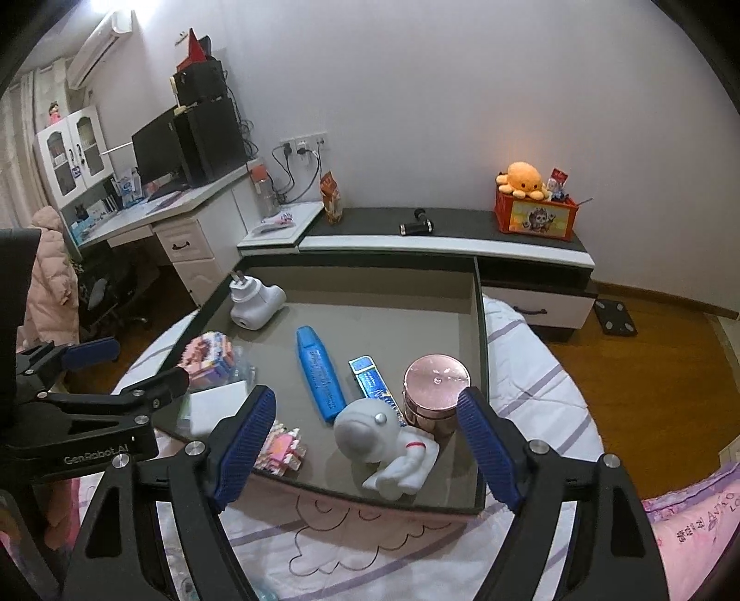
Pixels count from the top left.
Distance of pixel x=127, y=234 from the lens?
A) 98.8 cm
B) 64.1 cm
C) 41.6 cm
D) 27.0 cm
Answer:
A
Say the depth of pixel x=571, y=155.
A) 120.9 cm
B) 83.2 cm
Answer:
B
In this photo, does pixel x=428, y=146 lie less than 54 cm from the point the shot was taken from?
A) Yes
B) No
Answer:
B
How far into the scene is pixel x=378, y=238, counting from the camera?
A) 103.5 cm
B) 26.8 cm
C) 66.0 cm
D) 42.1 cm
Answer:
A
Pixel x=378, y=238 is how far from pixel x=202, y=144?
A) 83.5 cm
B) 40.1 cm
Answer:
A
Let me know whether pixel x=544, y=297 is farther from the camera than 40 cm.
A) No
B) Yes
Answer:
B
